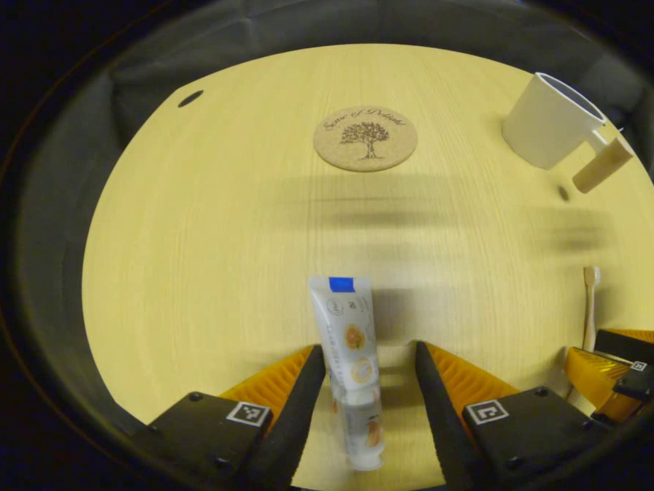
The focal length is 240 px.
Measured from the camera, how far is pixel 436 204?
0.16m

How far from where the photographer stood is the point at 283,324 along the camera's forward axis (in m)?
0.16

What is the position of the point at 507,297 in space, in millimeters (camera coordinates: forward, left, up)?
(133, -135, -45)

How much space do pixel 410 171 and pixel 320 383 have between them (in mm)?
192

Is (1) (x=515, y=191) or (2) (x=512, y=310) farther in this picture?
(1) (x=515, y=191)

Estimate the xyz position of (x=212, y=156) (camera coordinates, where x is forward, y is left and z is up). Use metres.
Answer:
(0.223, 0.134, 0.112)

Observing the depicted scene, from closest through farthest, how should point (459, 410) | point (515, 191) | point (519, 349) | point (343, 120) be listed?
point (459, 410) → point (519, 349) → point (515, 191) → point (343, 120)

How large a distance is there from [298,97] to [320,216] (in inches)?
7.52

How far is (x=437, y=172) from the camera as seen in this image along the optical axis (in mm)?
172

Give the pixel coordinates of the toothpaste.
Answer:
[353,364]

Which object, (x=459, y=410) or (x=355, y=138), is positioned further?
(x=355, y=138)

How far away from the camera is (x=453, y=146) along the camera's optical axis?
178mm

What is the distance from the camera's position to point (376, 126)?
0.632 ft

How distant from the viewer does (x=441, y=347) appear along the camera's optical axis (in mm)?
134

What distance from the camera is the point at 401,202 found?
169 millimetres

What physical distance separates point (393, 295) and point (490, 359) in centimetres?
9.9

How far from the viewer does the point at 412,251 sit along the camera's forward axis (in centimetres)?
15.8

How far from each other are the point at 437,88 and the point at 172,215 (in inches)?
13.95
